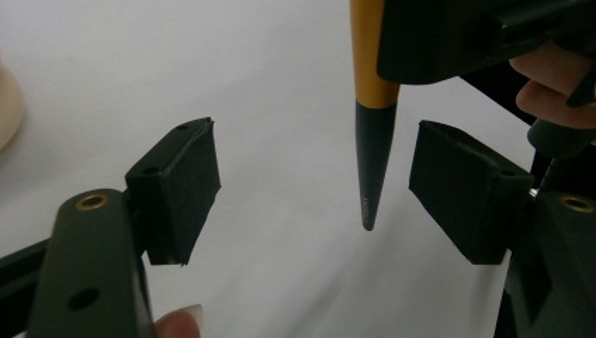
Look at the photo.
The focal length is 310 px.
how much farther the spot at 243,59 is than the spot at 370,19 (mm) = 230
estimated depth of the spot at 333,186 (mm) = 244
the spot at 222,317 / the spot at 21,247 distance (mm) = 106
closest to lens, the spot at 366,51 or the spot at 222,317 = spot at 366,51
